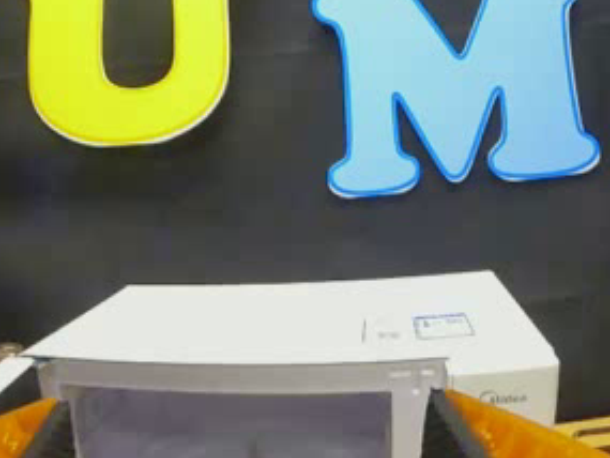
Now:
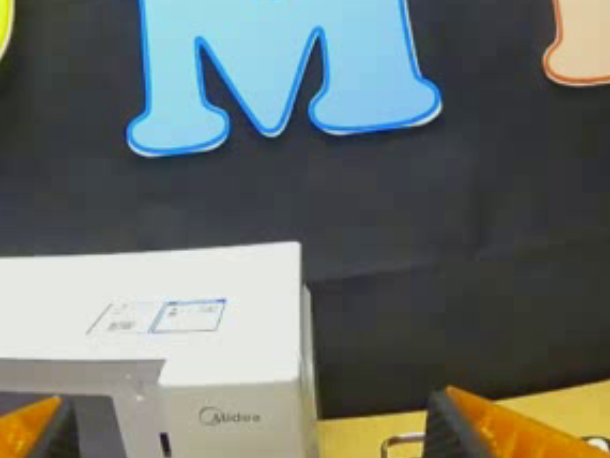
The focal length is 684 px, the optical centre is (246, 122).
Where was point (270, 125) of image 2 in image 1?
[455, 171]
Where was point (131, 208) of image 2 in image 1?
[330, 243]
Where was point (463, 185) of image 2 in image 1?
out of view
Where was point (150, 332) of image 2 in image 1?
[418, 339]
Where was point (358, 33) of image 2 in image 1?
[531, 92]
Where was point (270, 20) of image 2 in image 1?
[457, 79]
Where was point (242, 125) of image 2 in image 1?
[431, 171]
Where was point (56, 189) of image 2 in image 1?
[258, 224]
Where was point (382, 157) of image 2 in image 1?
[548, 200]
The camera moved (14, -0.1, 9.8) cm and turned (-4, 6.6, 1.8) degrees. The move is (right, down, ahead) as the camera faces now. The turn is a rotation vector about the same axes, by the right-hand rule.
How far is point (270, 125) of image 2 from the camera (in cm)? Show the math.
In image 1: (455, 171)
Lens distortion: too large to triangulate
Estimated depth ≈ 73.6 cm
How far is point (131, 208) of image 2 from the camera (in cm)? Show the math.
In image 1: (330, 243)
Lens distortion: too large to triangulate
Estimated depth ≈ 74.6 cm
